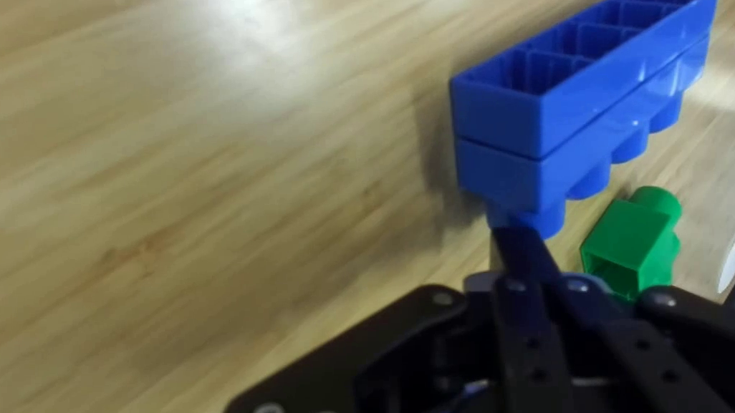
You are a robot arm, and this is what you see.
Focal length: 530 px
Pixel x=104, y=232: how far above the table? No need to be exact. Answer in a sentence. Relative to the table, the height of pixel x=104, y=232 is 0.00 m.
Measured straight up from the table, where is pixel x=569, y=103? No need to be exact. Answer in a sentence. Measured up from the table, pixel x=569, y=103 is at 0.03 m.
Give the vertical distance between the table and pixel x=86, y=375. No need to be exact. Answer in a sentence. Measured up from the table, pixel x=86, y=375 is at 0.00 m.
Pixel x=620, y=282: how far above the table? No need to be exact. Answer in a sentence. Measured up from the table, pixel x=620, y=282 is at 0.02 m.
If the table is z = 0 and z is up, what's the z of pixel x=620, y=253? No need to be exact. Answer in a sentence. Measured up from the table, pixel x=620, y=253 is at 0.02 m.
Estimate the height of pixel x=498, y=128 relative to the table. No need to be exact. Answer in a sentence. Measured up from the table, pixel x=498, y=128 is at 0.02 m.
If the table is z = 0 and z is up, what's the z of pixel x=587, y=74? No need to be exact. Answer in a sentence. Measured up from the table, pixel x=587, y=74 is at 0.03 m.
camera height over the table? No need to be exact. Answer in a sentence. The camera is 0.10 m above the table.
